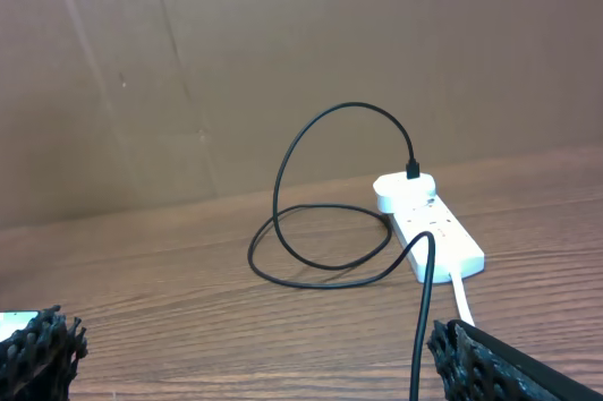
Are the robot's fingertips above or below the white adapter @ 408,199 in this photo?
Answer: Below
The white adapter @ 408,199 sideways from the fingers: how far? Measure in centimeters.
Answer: 16.8 centimetres right
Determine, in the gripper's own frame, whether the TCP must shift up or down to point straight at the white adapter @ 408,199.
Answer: Down
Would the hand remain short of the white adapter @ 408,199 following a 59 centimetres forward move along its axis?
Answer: Nope
